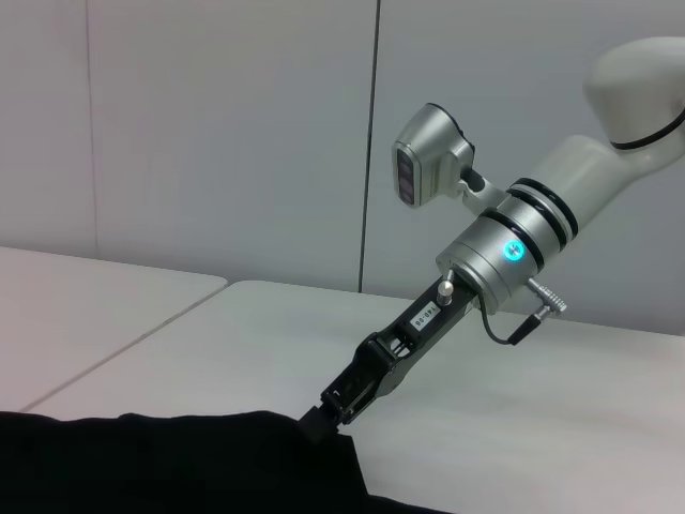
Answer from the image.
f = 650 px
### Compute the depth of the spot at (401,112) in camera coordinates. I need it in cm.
74.8 cm.

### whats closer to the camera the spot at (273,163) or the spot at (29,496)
The spot at (29,496).

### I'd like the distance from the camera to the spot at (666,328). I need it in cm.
73.2 cm.

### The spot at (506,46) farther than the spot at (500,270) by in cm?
28.9 cm.

